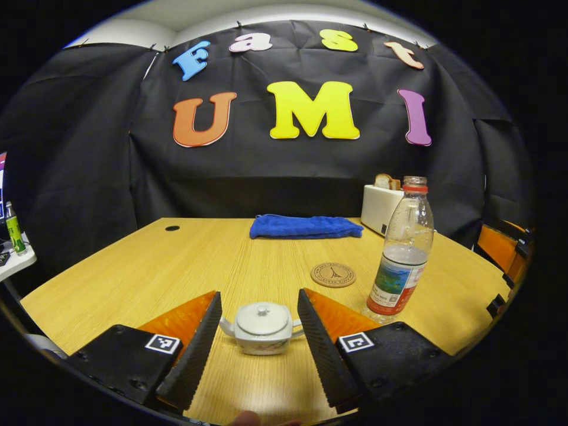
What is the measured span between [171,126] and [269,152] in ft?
1.613

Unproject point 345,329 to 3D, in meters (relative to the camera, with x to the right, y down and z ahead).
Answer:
(0.037, 0.073, 0.083)

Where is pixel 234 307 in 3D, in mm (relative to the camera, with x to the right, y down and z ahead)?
(-70, 161, 242)

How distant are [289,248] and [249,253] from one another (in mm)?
103

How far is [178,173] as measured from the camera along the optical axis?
69.0cm

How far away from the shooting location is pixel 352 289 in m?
0.292

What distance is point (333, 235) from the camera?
53.6 centimetres

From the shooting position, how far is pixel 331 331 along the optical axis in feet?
0.272

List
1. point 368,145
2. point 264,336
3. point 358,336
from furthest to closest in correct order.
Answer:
point 368,145 > point 264,336 > point 358,336

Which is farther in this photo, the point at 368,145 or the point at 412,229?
the point at 368,145

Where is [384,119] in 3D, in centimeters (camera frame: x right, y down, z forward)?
(40.4, -40.8, 57.6)

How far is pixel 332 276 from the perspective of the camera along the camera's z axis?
332 mm

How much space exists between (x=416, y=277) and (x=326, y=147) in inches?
23.21

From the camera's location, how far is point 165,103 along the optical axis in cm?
64.1

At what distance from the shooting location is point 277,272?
353 mm

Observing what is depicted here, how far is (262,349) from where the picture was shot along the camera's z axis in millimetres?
145

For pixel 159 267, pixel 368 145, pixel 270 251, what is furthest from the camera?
pixel 368 145

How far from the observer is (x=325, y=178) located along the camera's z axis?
66.1cm

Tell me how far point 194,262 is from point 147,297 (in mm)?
150

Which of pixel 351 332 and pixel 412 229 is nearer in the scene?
pixel 351 332

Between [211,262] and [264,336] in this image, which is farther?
[211,262]

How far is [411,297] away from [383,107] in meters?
0.734

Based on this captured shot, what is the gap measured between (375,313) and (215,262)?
0.329 meters
